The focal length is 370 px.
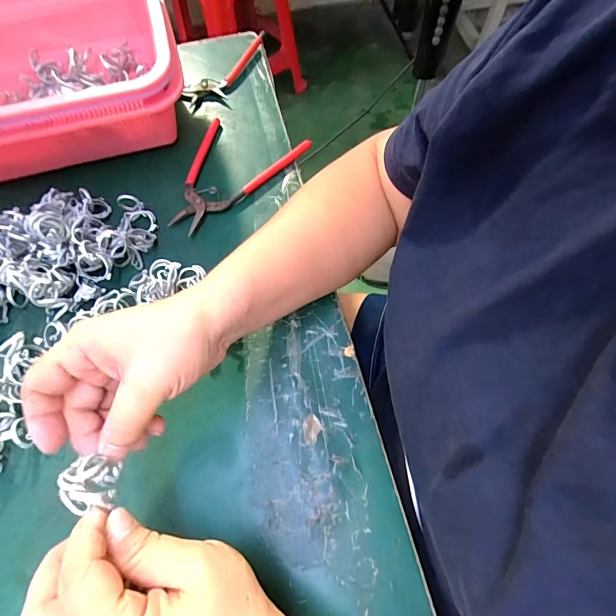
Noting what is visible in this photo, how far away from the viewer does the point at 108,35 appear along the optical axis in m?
0.403

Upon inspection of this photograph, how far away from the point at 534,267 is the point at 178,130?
14.95 inches

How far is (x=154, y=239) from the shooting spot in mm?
350

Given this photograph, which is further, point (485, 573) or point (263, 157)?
point (263, 157)

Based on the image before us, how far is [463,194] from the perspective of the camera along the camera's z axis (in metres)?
0.192

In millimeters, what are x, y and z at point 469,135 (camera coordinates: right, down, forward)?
(77, -82, 176)

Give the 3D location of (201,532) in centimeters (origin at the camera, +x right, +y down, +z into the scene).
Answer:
(-7.3, 15.4, 25.2)

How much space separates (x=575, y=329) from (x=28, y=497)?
1.190 ft

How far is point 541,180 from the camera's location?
0.161m

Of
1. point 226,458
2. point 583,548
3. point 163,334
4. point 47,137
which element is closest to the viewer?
point 583,548

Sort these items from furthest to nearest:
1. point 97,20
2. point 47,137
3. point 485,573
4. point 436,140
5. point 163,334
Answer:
point 97,20 > point 47,137 > point 163,334 > point 436,140 > point 485,573

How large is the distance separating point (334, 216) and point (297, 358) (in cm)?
11.7

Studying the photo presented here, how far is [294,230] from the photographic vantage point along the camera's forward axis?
0.273 m

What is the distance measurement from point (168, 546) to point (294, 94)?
1647 millimetres

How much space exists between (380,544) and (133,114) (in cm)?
40.4

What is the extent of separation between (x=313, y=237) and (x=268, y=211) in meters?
0.113

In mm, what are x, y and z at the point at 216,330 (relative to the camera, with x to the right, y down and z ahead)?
(-55, 13, 223)

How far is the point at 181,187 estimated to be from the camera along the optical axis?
1.258 feet

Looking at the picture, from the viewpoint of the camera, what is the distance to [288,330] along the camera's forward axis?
31.5cm

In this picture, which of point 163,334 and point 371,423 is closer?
point 163,334

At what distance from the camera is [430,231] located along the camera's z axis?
21.3 cm

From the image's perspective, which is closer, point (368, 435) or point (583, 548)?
point (583, 548)

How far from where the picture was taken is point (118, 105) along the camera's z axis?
32.7 cm
